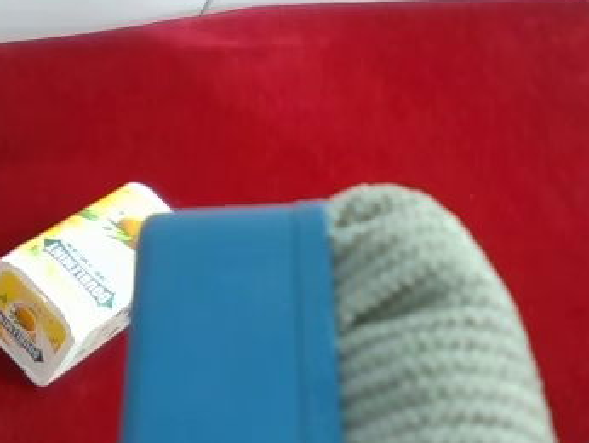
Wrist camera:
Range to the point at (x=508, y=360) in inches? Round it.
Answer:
Roughly 3 inches.
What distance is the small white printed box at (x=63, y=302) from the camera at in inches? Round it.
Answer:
Roughly 14 inches.
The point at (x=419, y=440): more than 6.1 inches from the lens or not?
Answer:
Nope.
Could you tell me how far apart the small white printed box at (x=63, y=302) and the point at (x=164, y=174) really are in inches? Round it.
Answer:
Roughly 6 inches.
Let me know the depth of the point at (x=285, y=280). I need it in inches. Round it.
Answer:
Roughly 3 inches.
